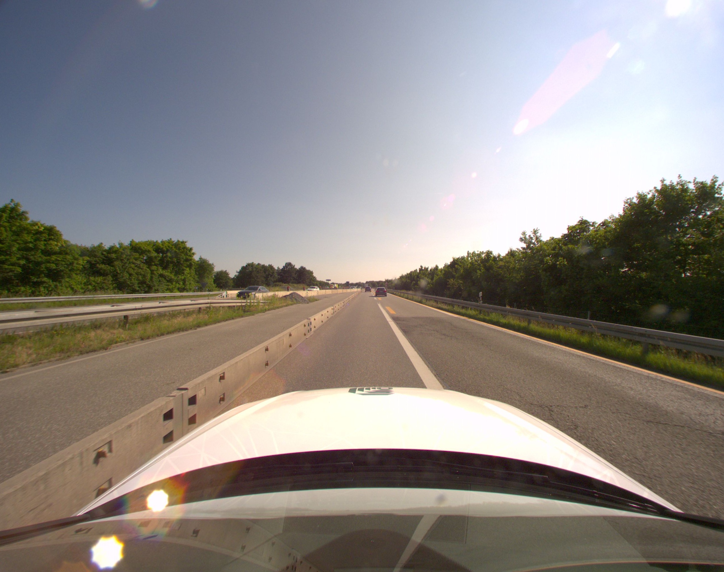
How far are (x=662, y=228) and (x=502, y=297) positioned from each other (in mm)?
11022

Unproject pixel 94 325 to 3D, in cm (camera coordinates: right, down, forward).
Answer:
(-769, 115, 764)

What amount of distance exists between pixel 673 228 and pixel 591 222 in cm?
607

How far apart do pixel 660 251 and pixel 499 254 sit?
1053 centimetres

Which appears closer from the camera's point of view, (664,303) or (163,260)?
(664,303)

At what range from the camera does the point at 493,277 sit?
21718 millimetres

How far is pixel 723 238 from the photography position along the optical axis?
846cm

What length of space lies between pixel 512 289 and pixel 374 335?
15.5 metres

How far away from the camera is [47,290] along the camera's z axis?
23311mm

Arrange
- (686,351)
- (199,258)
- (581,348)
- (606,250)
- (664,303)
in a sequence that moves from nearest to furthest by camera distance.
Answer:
(686,351), (581,348), (664,303), (606,250), (199,258)

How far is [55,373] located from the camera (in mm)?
4777

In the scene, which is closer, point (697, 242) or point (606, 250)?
point (697, 242)

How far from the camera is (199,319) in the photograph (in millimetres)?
10965

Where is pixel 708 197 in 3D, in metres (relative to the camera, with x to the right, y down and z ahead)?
(13.36, -3.35, 10.59)

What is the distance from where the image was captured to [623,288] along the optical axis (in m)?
11.4

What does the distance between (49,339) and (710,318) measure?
57.6 ft

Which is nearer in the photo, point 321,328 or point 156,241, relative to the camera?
point 321,328

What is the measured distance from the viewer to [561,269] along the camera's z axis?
14598 mm

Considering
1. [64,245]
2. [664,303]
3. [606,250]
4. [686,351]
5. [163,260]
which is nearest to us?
[686,351]

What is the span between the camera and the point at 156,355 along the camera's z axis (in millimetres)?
6000

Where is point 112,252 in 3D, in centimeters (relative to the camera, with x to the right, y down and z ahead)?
(-3266, -406, 3484)

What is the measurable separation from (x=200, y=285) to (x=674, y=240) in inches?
2408

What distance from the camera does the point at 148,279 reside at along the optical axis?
3604 cm
